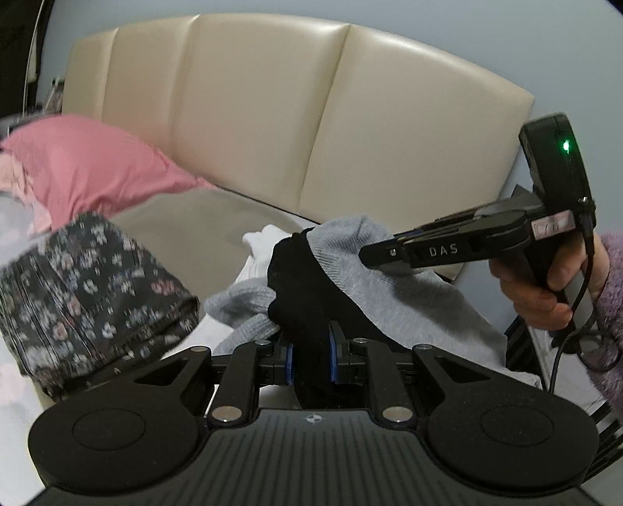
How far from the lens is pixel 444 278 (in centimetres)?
72.0

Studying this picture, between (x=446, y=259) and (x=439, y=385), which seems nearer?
(x=439, y=385)

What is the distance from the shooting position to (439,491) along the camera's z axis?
37mm

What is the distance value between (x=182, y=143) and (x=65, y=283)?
2.093ft

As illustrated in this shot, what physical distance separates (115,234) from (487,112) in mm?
729

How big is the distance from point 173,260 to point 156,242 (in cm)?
4.7

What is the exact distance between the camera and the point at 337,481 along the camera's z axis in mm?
43

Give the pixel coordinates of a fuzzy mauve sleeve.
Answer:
(611, 311)

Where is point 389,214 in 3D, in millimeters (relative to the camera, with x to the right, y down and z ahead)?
(179, -115, 672)

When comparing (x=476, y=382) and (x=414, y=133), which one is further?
(x=414, y=133)

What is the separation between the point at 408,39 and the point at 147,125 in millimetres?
800

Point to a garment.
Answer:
[308, 280]

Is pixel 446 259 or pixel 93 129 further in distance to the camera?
pixel 93 129

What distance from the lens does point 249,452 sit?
0.05 meters

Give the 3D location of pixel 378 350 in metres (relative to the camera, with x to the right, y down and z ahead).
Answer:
(0.022, 0.030, 0.096)

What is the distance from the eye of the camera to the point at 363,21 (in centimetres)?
55.6

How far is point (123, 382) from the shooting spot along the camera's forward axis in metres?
0.06

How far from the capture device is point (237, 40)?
57.6 cm

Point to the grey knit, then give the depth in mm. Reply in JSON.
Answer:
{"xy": [389, 300], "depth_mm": 207}

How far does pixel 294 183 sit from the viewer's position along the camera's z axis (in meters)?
0.71
